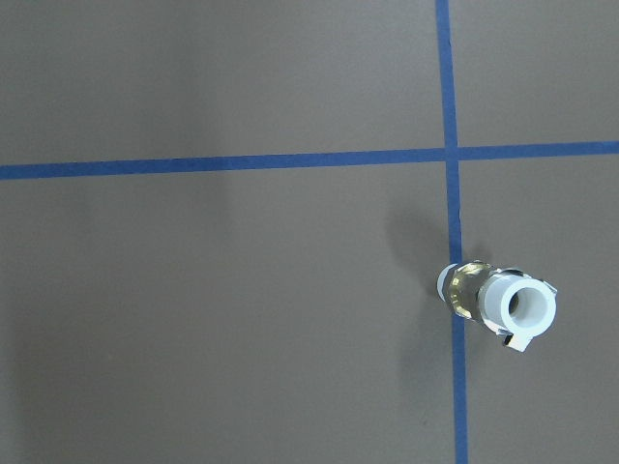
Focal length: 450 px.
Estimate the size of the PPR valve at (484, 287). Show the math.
Actual span ≈ 8.0 cm
Opposite edges: (449, 265), (547, 327)
Span in the image = √((547 − 449)² + (327 − 265)²) = 116 px
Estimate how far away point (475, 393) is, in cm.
35.0
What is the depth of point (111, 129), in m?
0.325
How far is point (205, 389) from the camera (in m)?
0.336
